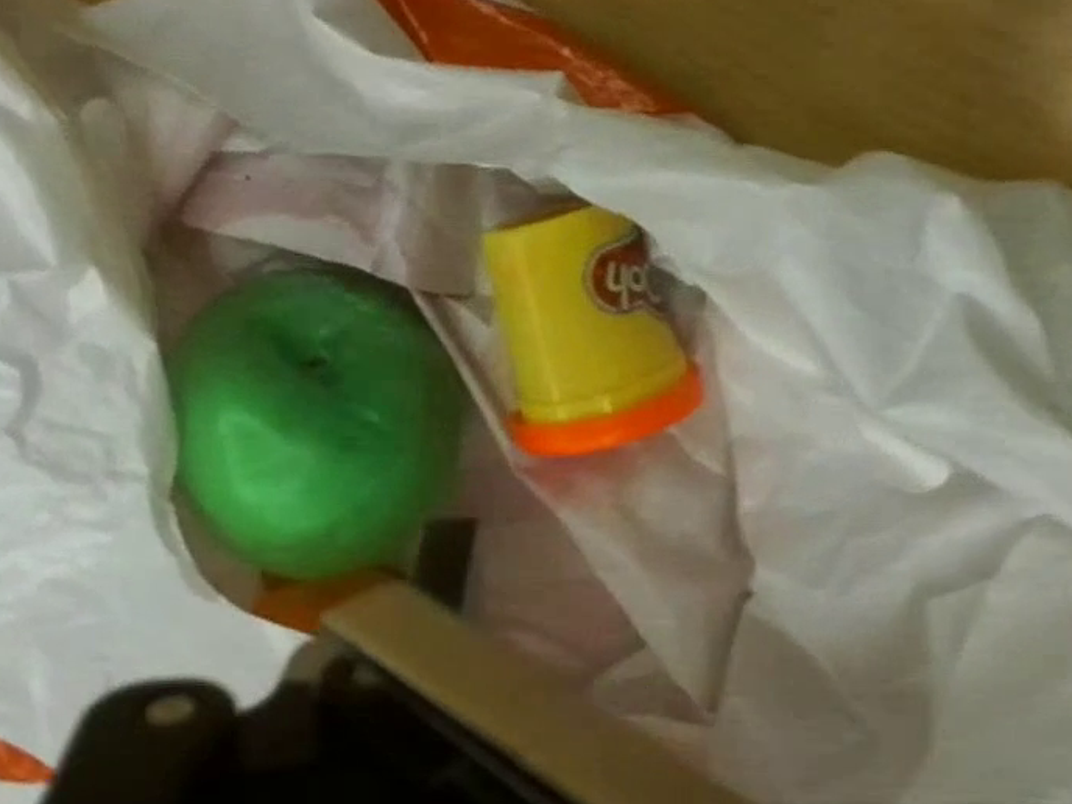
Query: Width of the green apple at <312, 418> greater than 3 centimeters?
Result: Yes
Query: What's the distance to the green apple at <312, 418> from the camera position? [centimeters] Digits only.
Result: 27.8
